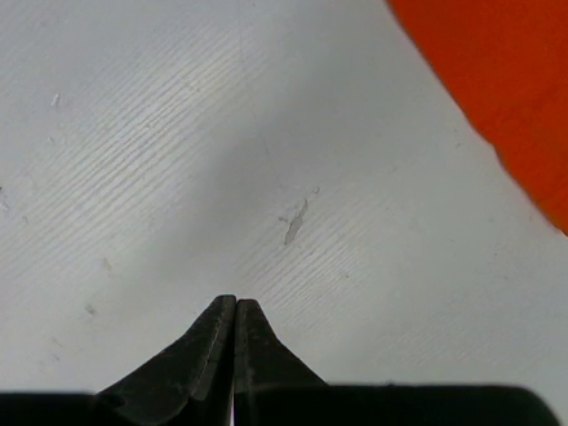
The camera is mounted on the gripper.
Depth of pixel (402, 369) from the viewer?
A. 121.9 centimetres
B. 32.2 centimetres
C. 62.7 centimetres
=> B
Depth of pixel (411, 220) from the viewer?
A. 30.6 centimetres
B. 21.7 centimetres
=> A
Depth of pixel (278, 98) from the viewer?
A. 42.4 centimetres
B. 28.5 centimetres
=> B
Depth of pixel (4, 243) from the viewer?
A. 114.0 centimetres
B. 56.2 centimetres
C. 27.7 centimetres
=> C
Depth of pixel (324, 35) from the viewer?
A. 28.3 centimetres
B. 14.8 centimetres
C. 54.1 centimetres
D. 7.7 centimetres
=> A
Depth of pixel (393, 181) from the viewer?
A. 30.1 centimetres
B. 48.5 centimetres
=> A
